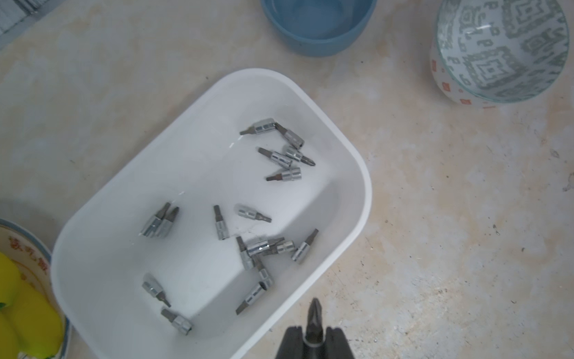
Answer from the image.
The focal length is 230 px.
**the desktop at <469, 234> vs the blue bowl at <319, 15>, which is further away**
The blue bowl

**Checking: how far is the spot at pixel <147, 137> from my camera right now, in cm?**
26.2 cm

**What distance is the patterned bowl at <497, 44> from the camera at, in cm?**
22.7 cm

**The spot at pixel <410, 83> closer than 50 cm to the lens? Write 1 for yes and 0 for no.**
1

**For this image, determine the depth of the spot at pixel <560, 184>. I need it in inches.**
8.7 in

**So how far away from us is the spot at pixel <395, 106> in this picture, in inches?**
9.7 in

